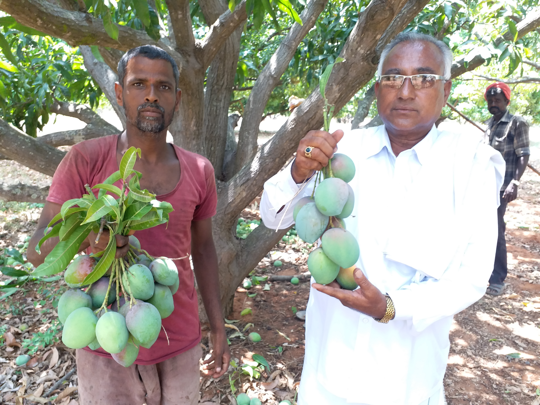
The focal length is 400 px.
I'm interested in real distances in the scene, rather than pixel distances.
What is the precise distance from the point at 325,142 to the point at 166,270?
2.07 feet

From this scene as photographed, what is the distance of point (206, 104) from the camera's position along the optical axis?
11.0 ft

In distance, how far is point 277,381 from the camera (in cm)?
277

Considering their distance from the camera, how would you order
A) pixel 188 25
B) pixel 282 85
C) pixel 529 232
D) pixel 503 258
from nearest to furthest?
1. pixel 188 25
2. pixel 503 258
3. pixel 529 232
4. pixel 282 85

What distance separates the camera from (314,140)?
1252 mm

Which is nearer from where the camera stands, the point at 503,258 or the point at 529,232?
the point at 503,258

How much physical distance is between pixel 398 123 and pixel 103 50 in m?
1.99

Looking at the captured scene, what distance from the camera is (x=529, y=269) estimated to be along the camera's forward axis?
507 cm

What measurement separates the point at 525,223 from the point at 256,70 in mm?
5578

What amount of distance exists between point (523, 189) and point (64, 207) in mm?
10947

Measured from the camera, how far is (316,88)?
2543 mm

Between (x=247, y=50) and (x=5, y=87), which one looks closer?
(x=5, y=87)

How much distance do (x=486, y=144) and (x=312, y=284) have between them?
3.00ft

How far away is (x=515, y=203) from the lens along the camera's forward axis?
844 cm

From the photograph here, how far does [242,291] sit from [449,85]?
2.96 meters

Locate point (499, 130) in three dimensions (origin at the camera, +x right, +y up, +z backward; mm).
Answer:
(2622, 824, -4516)

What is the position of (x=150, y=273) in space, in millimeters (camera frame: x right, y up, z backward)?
(-347, -207, -1153)

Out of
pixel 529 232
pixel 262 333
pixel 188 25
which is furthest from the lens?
pixel 529 232

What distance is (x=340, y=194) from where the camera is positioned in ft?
3.70

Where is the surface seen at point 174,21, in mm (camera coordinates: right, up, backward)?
(-573, 1089, -2381)

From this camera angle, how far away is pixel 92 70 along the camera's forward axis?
3.08 metres

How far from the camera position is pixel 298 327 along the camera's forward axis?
11.3 ft

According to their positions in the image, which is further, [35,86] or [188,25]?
[35,86]
